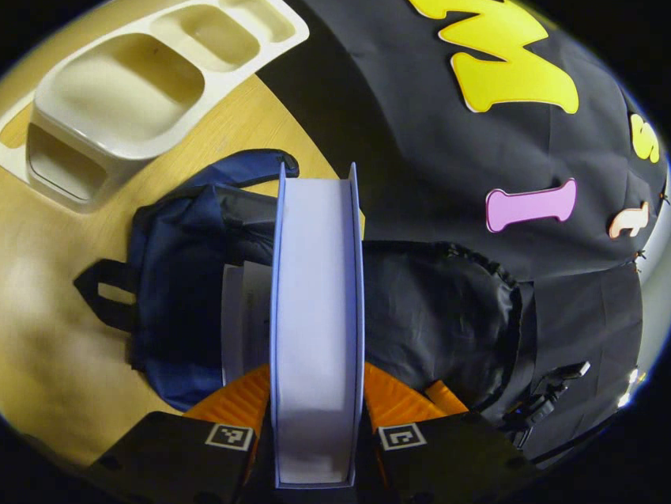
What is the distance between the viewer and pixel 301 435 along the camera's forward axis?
8.7 centimetres

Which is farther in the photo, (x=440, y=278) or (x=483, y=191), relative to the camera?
(x=483, y=191)

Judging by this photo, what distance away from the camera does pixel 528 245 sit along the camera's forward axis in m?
0.543

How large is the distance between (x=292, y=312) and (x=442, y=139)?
475 millimetres

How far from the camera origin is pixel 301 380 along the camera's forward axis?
99 mm

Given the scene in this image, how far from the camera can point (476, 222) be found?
0.568 metres

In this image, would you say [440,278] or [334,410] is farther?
[440,278]

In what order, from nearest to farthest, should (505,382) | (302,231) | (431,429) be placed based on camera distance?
(431,429) → (302,231) → (505,382)

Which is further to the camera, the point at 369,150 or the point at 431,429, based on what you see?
the point at 369,150

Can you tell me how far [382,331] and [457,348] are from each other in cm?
9.5

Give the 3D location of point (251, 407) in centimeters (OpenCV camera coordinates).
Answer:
(-3.6, 7.8, 8.6)

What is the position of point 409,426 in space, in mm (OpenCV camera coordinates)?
(28, 71, 67)

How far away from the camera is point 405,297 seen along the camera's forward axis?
9.89 inches

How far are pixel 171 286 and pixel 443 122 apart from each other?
0.505 meters

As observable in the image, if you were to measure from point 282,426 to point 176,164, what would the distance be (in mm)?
304

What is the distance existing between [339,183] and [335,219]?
1.03 inches

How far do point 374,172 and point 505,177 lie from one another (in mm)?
314

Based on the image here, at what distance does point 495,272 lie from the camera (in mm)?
237

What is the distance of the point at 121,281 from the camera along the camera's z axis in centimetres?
16.4

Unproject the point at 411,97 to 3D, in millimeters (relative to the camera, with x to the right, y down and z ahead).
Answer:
(136, -304, 343)

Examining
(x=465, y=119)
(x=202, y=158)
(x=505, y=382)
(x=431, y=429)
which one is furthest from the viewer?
(x=465, y=119)

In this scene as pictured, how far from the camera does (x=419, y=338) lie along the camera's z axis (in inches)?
9.56

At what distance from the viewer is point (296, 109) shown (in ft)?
1.363
